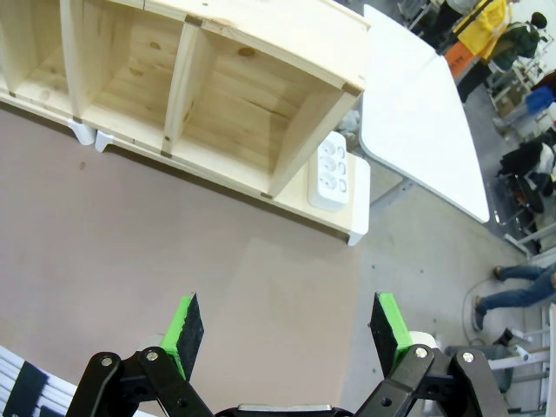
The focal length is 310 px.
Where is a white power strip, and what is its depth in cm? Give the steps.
Position in the image: (328, 186)
Edge pixels: (309, 171), (347, 171)
Size in pixels = 347 − 309 = 38 px
Real size ≈ 7.7 cm
Depth = focal length × real size / size in pixels = 310 × 7.7 / 38 = 62.8 cm
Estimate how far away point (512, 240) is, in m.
2.633
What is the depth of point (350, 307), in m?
0.597
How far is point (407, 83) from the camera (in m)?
1.137
